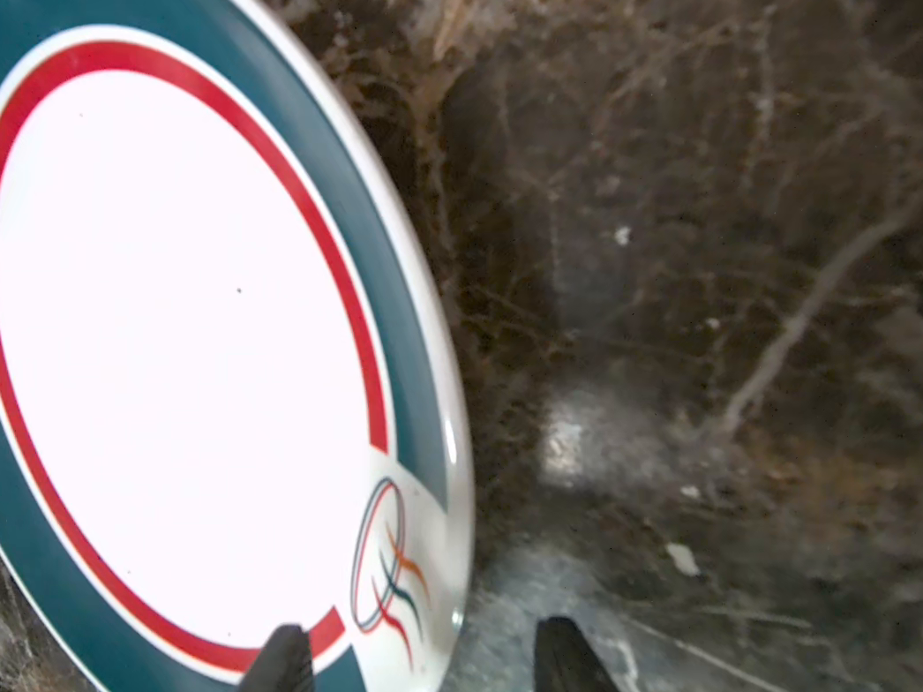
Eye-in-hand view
relative position of the glossy round sunburst plate at 187,350 wrt fingertips in gripper coords
(in centimeters) No need to be exact. Digits only. Use signs: + is right and up and forward.
=> (-5, 2, 6)
